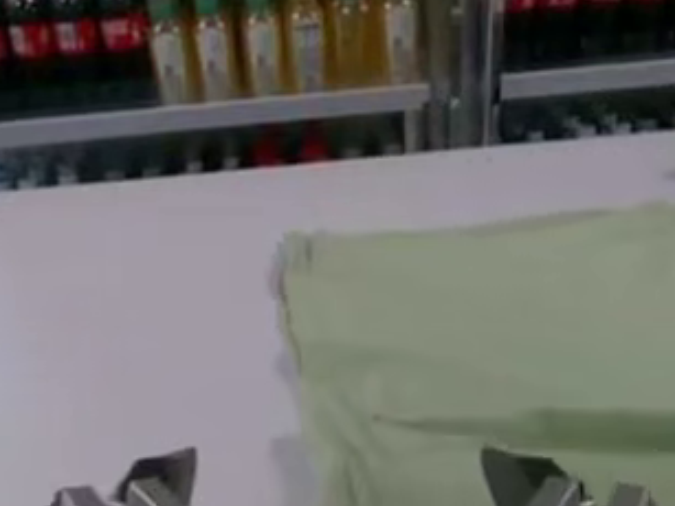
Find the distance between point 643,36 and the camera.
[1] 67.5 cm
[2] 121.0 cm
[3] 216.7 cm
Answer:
2
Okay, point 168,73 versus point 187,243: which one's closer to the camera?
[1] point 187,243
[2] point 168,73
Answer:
1
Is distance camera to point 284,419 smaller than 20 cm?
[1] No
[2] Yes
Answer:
1
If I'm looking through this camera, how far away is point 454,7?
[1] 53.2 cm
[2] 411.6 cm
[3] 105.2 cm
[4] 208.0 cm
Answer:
3
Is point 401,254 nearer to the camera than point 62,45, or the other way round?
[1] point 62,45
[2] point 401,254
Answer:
2
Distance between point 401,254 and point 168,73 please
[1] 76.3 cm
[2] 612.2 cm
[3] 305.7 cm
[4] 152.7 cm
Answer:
1
